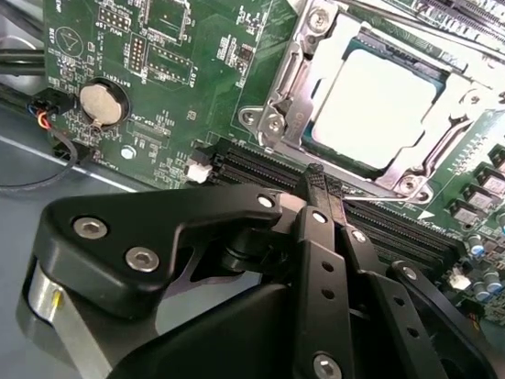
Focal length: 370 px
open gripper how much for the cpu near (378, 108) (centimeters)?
About 4.3 cm
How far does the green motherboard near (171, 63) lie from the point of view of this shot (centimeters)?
About 15.9 cm
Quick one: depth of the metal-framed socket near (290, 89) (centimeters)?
About 15.3 cm
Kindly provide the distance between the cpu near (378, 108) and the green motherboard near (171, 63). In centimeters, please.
About 9.1 cm
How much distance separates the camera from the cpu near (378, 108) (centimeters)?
About 15.1 cm
